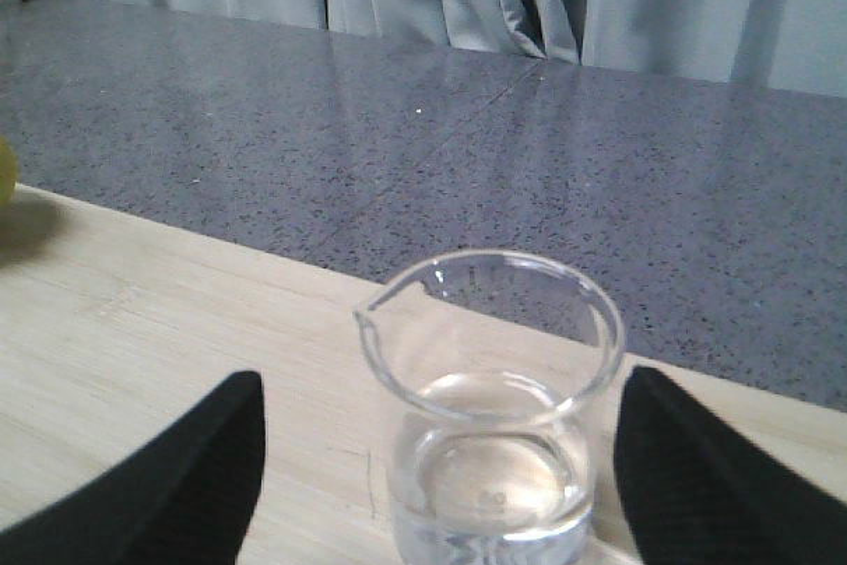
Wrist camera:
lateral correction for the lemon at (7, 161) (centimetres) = left by 16.2
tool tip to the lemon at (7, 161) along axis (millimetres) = 151
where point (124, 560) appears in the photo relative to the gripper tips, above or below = below
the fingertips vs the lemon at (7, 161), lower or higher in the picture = lower
